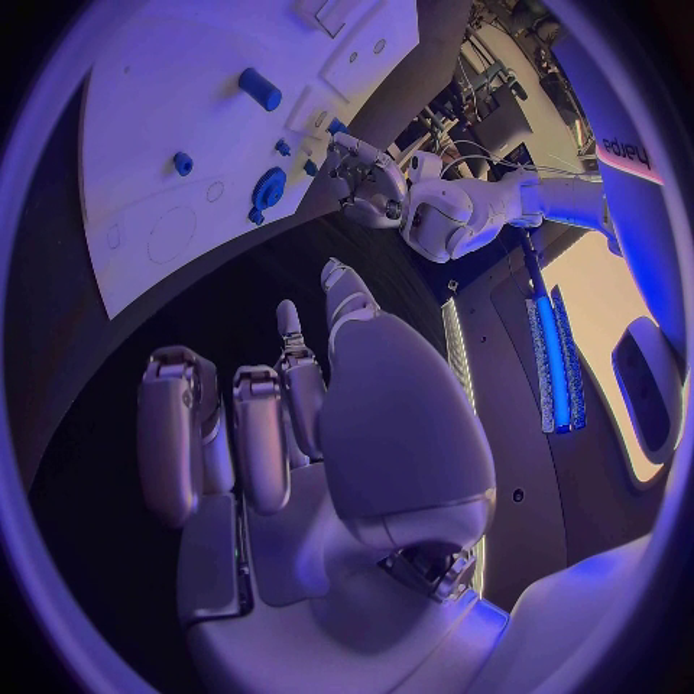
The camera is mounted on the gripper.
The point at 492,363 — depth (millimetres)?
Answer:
~1439 mm
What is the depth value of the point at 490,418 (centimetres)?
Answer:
~120.0 cm
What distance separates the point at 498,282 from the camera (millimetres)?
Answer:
~1870 mm
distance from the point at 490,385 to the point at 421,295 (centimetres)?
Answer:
~126.4 cm
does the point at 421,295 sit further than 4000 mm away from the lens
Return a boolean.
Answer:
false
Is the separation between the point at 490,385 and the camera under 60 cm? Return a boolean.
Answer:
false
